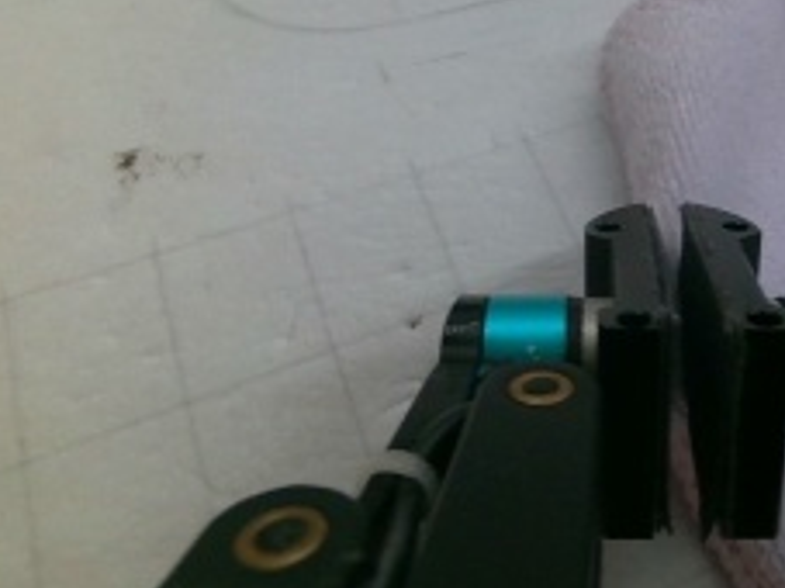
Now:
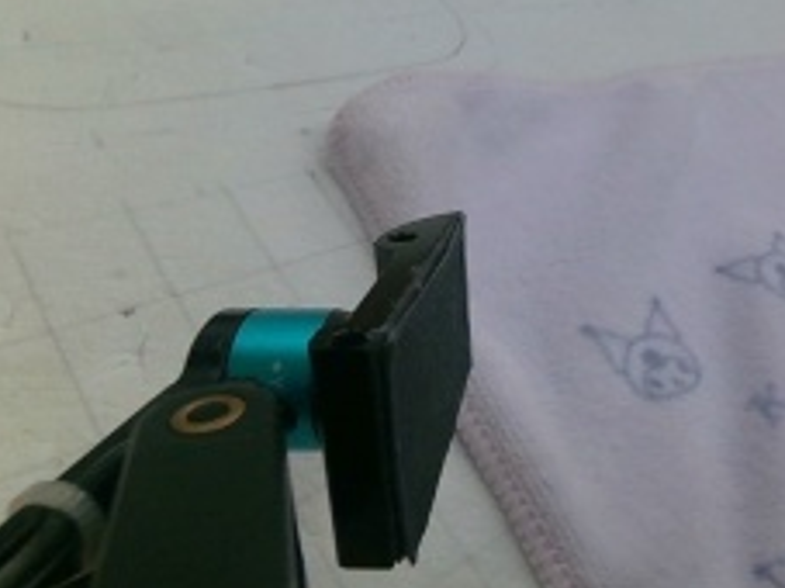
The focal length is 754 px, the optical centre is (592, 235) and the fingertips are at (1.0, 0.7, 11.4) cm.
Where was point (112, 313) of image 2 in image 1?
[397, 323]
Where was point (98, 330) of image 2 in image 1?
[382, 348]
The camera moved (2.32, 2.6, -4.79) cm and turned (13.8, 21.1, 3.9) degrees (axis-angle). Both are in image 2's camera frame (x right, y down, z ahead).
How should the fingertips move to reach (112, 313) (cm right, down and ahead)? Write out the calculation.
In image 1: (397, 323)
Lens distortion: small
Corrected for the turn = (397, 323) rotated by (-13.8, -21.1, -3.9) degrees = (38, 585)
Shift in y = 585 − 313 = 272 px
Pixels from centre = 585 − 235 = 350 px
Depth = (focal length × move down − pixels from centre × move ahead) / shift = (754 × 2.6 − 350 × (-4.79)) / 272 = (1960.4 − (-1676.5)) / 272 = 3636.9 / 272 = 13.4 cm
Right of the camera = (x − centre x) × depth / focal length = (112 − 592) × 13.4 / 754 = -8.5 cm
Down from the camera = (y − centre y) × depth / focal length = (313 − 235) × 13.4 / 754 = 1.4 cm
Offset = (right, down, depth) − fingertips = (-8.5, 1.4, 13.4) − (1.0, 0.7, 11.4) = (-9.5, 0.7, 2.0) cm
Between the fingers? no
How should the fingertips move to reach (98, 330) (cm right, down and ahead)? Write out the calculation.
In image 1: (382, 348)
Lens distortion: small
Corrected for the turn = (382, 348) rotated by (-13.8, -21.1, -3.9) degrees = (13, 623)
Shift in y = 623 − 330 = 293 px
Pixels from centre = 623 − 235 = 388 px
Depth = (focal length × move down − pixels from centre × move ahead) / shift = (754 × 2.6 − 388 × (-4.79)) / 293 = (1960.4 − (-1858.52)) / 293 = 3818.92 / 293 = 13.0 cm
Right of the camera = (x − centre x) × depth / focal length = (98 − 592) × 13.0 / 754 = -8.5 cm
Down from the camera = (y − centre y) × depth / focal length = (330 − 235) × 13.0 / 754 = 1.6 cm
Offset = (right, down, depth) − fingertips = (-8.5, 1.6, 13.0) − (1.0, 0.7, 11.4) = (-9.5, 0.9, 1.6) cm
Between the fingers? no
